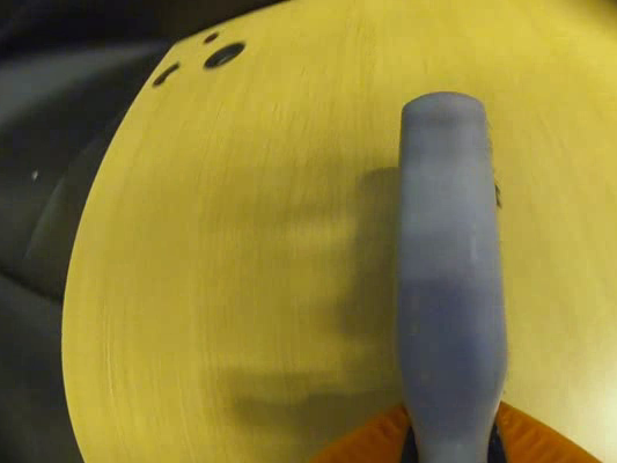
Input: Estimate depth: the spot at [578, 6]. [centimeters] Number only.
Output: 24.2
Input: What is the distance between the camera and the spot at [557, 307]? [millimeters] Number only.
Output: 141
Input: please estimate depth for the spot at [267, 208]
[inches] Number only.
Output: 9.3
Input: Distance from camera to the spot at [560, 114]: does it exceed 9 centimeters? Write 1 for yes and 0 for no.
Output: 1
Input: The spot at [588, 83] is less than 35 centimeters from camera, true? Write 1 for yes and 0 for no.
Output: 1
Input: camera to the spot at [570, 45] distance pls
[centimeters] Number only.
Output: 21.7
